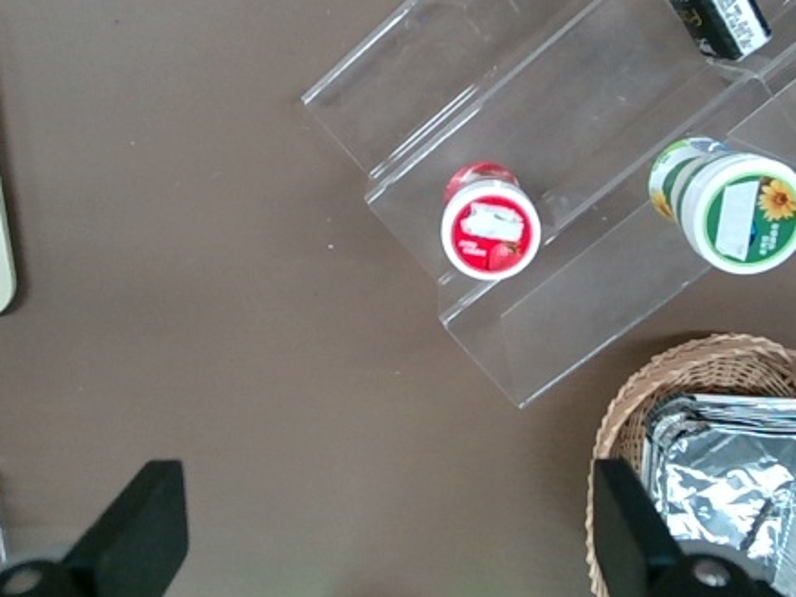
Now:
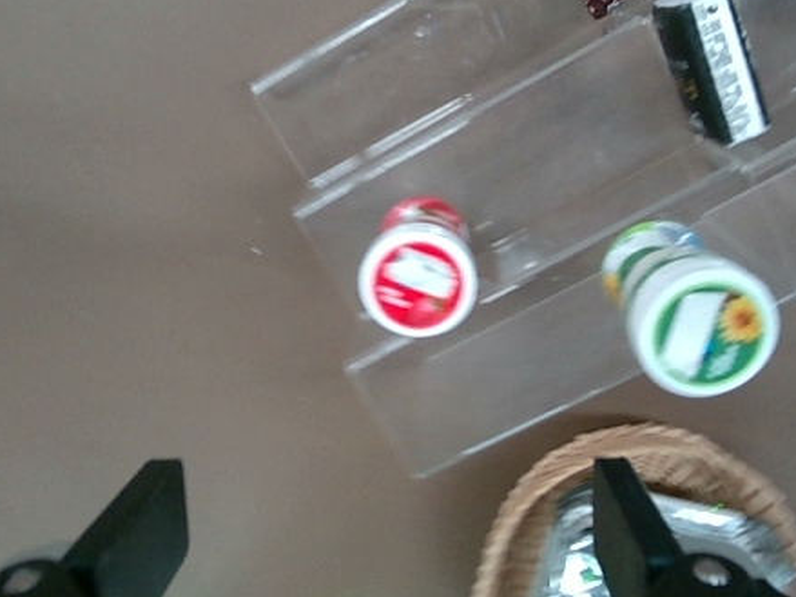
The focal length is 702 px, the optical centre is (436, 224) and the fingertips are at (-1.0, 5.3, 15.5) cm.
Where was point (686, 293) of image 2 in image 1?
[725, 186]
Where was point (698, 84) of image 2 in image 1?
[701, 12]
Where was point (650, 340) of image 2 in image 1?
[701, 234]
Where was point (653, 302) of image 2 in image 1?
[698, 202]
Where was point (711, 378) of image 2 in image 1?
[761, 255]
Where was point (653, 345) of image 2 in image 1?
[706, 238]
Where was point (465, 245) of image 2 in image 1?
[524, 193]
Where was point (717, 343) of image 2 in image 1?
[760, 225]
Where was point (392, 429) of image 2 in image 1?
[488, 369]
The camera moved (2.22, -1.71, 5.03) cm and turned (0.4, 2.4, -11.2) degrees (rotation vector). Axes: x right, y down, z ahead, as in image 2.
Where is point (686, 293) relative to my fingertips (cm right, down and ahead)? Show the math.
Same point in image 1: (725, 186)
Lens distortion: small
Without the rotation = (725, 186) rotated by (-0.4, -2.4, 11.2) degrees = (693, 245)
Parallax in y = 245 − 293 = -48 px
Pixels from centre = 245 − 224 = 21 px
Depth = (focal length × move down − pixels from centre × move ahead) ÷ parallax = (702 × (-1.71) − 21 × 5.03) ÷ (-48) = (-1200.42 − 105.63) ÷ (-48) = -1306.05 ÷ (-48) = 27.2 cm
Right of the camera = (x − centre x) × depth ÷ focal length = (686 − 436) × 27.2 ÷ 702 = 9.7 cm
Down from the camera = (y − centre y) × depth ÷ focal length = (293 − 224) × 27.2 ÷ 702 = 2.7 cm
From the fingertips = (right, down, depth) − fingertips = (9.7, 2.7, 27.2) − (-1.0, 5.3, 15.5) = (10.7, -2.6, 11.7) cm
Between the fingers? no
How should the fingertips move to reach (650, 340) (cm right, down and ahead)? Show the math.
Same point in image 1: (701, 234)
Lens distortion: small
Without the rotation = (701, 234) rotated by (-0.4, -2.4, 11.2) degrees = (661, 286)
Parallax in y = 286 − 340 = -54 px
Pixels from centre = 286 − 224 = 62 px
Depth = (focal length × move down − pixels from centre × move ahead) ÷ parallax = (702 × (-1.71) − 62 × 5.03) ÷ (-54) = (-1200.42 − 311.86) ÷ (-54) = -1512.28 ÷ (-54) = 28.0 cm
Right of the camera = (x − centre x) × depth ÷ focal length = (650 − 436) × 28.0 ÷ 702 = 8.5 cm
Down from the camera = (y − centre y) × depth ÷ focal length = (340 − 224) × 28.0 ÷ 702 = 4.6 cm
From the fingertips = (right, down, depth) − fingertips = (8.5, 4.6, 28.0) − (-1.0, 5.3, 15.5) = (9.5, -0.7, 12.5) cm
Between the fingers? no
